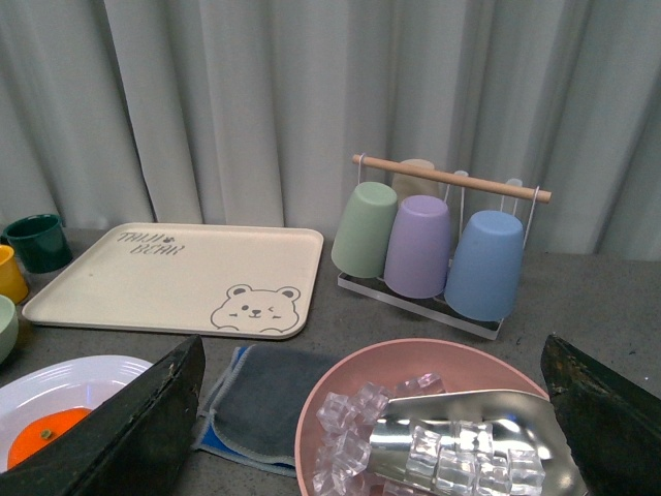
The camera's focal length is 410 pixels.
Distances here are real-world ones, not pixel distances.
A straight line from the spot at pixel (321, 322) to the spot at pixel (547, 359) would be 45.0 cm long.
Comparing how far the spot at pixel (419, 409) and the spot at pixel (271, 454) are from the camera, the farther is the spot at pixel (271, 454).
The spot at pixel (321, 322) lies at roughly 53.8 cm from the camera.
